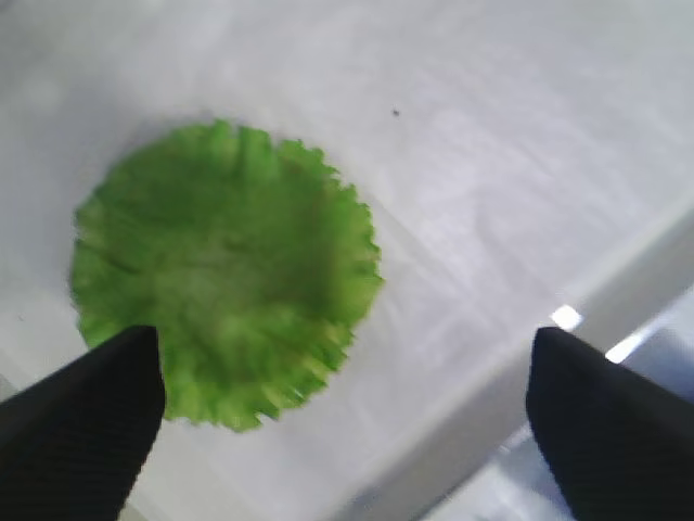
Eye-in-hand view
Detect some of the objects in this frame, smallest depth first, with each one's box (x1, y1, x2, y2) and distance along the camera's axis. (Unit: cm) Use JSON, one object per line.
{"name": "green lettuce leaf", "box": [70, 122, 383, 431], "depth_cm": 20.0}
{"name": "white plastic tray", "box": [0, 0, 694, 521], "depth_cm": 21.1}

